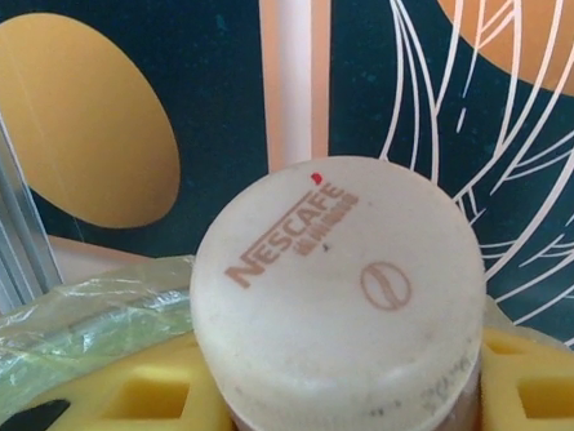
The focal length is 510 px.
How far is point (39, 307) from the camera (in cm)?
17.0
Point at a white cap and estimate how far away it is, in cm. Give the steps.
Location: (337, 296)
Edges: (191, 312), (483, 312)
Apparent span = 483 − 191 = 292 px
Real span ≈ 3.5 cm
Distance = focal length × real span / apparent span = 510 × 3.5 / 292 = 6.1 cm
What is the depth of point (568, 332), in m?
0.35
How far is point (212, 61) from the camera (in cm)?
31.3
